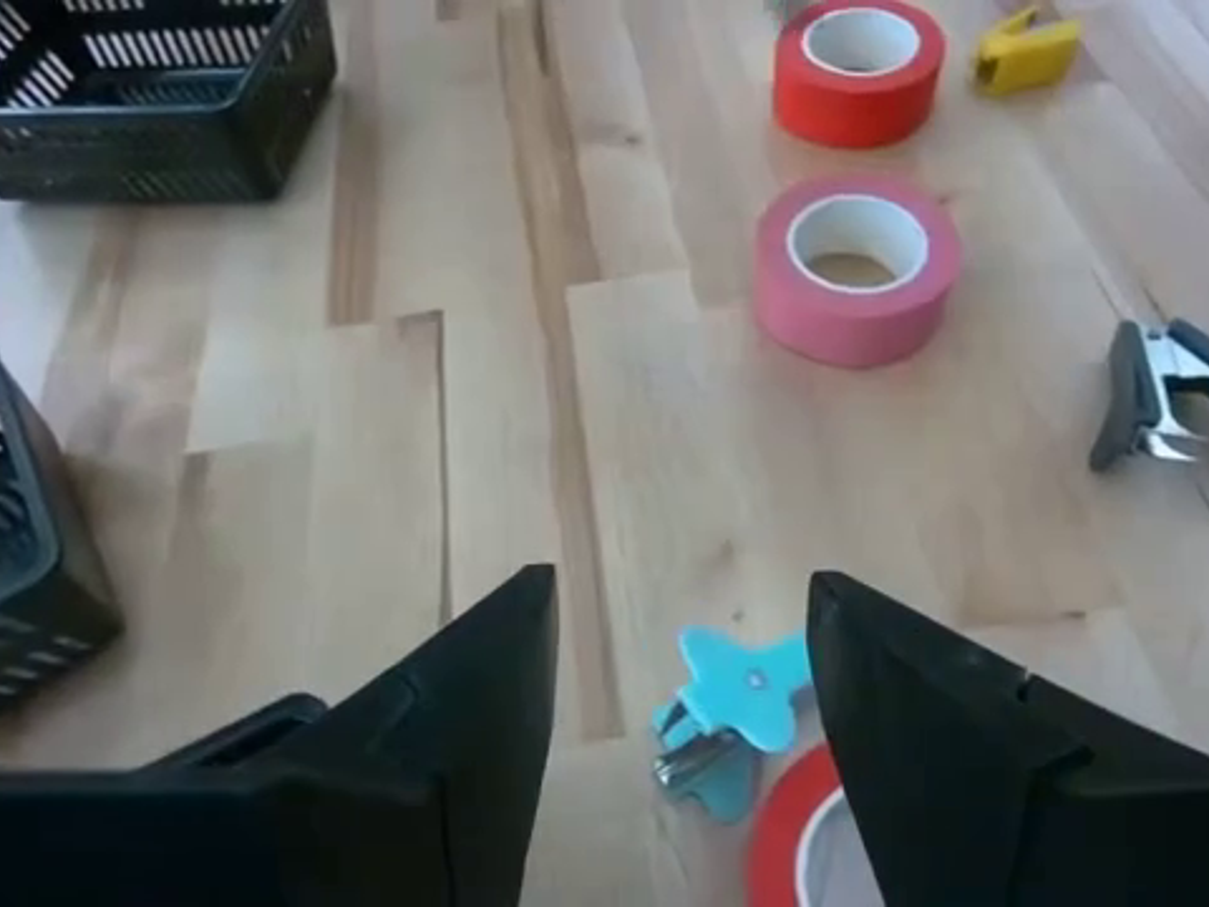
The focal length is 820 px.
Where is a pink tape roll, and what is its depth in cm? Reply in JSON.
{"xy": [845, 215], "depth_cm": 26.8}
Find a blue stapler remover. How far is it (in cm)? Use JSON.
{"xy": [729, 721], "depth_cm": 16.7}
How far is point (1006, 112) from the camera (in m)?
0.308
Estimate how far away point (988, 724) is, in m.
0.065
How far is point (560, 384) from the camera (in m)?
0.266
